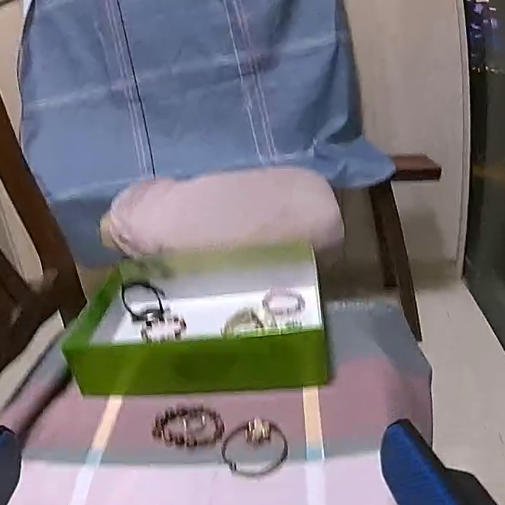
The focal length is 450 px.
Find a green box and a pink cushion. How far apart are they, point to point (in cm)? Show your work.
Green box: pixel (208, 283), depth ≈ 62.8 cm
Pink cushion: pixel (257, 206), depth ≈ 71.5 cm
Offset in the image plane ≈ 14.9 cm
Depth offset = 71.5 - 62.8 = 8.7 cm
Distance = √(offset in the image plane² + depth offset²) = √(14.9² + 8.7²) = 17.3 cm
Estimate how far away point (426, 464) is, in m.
0.09
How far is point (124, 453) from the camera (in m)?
0.41
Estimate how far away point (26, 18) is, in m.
1.08
